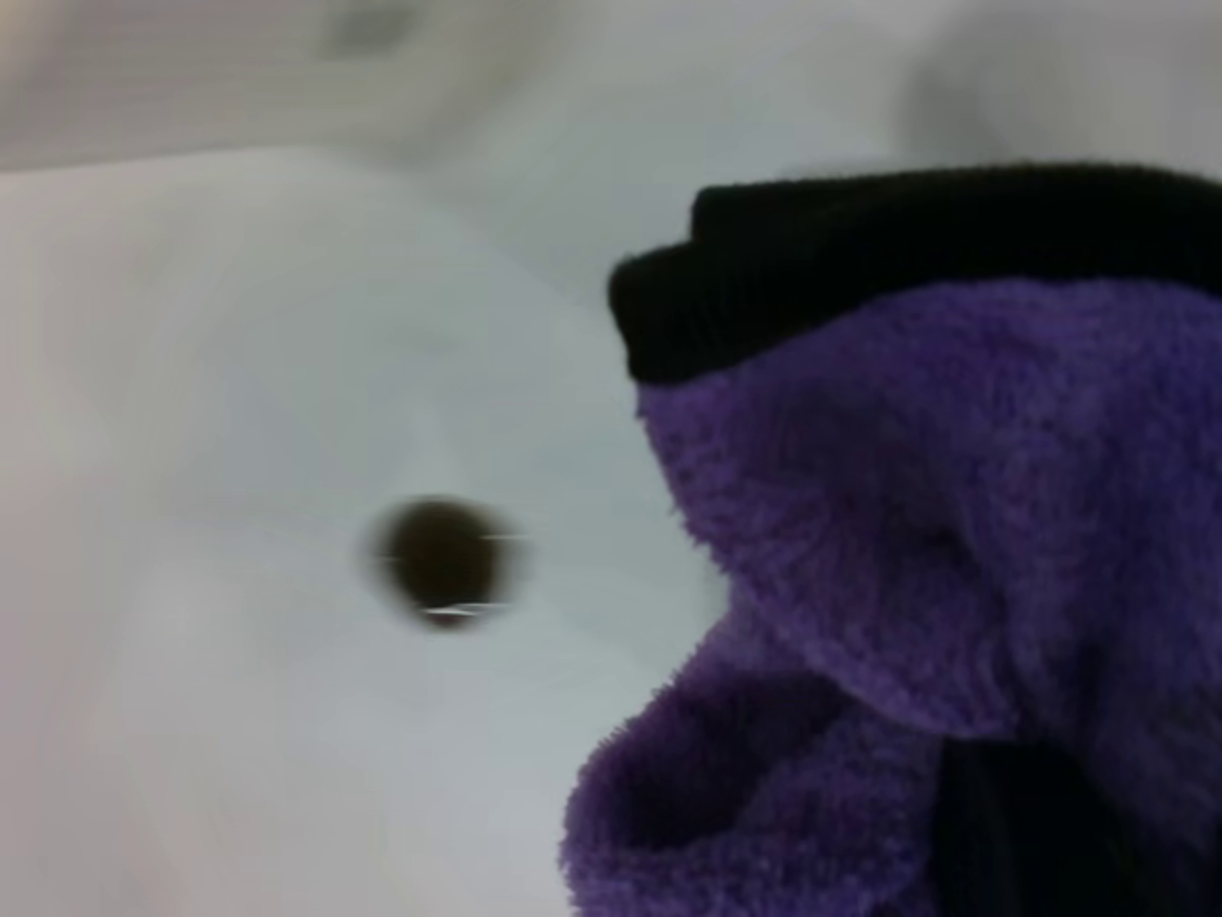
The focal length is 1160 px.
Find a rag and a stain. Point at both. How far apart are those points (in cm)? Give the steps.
Rag: pixel (917, 575), depth ≈ 11.0 cm
Stain: pixel (443, 558), depth ≈ 22.1 cm
Offset in the image plane ≈ 6.0 cm
Depth offset = 22.1 - 11.0 = 11.1 cm
Total distance = √(offset in the image plane² + depth offset²) = √(6.0² + 11.1²) = 12.6 cm
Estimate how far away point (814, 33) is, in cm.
18.5
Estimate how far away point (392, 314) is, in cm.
21.3
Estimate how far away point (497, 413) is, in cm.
21.2
